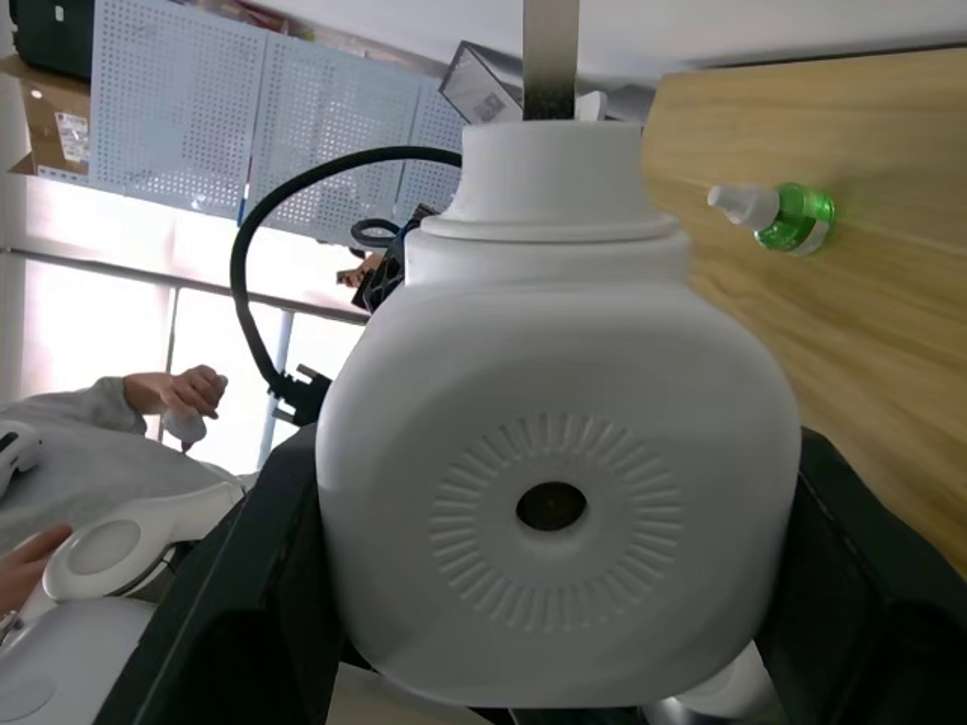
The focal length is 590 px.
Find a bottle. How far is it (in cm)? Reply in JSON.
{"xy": [790, 218], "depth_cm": 39.3}
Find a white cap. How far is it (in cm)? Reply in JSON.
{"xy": [747, 204], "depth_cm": 38.6}
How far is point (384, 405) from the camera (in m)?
0.064
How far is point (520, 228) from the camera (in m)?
0.066
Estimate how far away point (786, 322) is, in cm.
43.5
